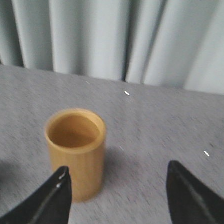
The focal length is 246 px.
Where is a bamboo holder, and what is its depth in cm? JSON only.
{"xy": [77, 153], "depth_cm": 29.8}
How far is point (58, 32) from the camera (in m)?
0.593
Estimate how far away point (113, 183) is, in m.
0.417
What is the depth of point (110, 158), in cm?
45.6
